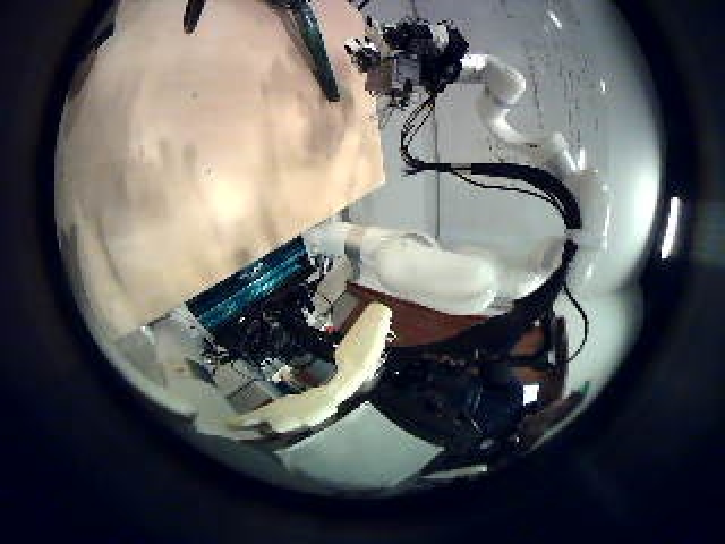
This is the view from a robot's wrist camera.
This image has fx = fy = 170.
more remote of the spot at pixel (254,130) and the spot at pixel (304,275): spot at pixel (304,275)
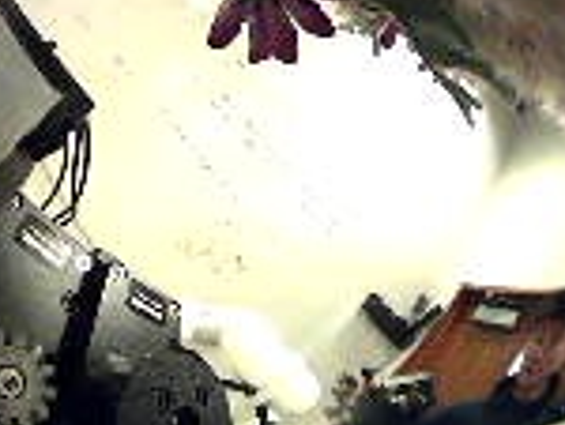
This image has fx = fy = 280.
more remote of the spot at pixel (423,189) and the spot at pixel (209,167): spot at pixel (423,189)
